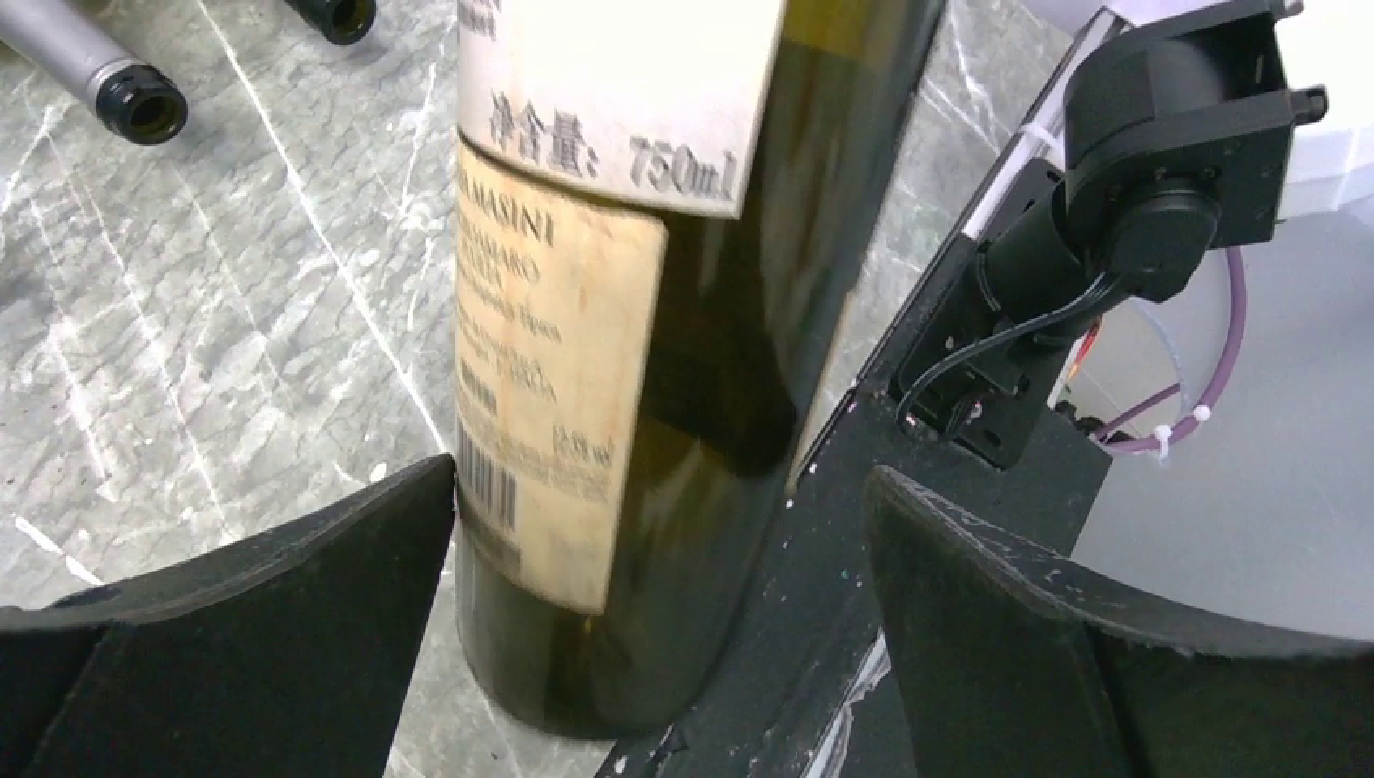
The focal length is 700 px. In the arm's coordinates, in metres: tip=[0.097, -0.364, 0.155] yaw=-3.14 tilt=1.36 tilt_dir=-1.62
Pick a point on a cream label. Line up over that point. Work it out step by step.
Cream label: at (553, 373)
Where the gripper would land: (656, 475)
Error right in the image ~ -0.025 m
Error up in the image ~ -0.002 m
Image right, in the arm's axes = (cos(yaw), sin(yaw)) = (cos(-3.14), sin(-3.14)) = (-1.000, -0.002)
Image up, in the arm's axes = (-sin(yaw), cos(yaw)) = (0.002, -1.000)
Move = error right * image right + error up * image up = -0.025 * (-1.000, -0.002) + (-0.002) * (0.002, -1.000) = (0.025, 0.002) m
Target = tip + move = (0.097, -0.364) + (0.025, 0.002) = (0.122, -0.362) m
Length of the move = sqrt(0.025**2 + 0.002**2) = 0.025 m
Already lined up (within 0.02 m)? 0.025 >= 0.02, so no
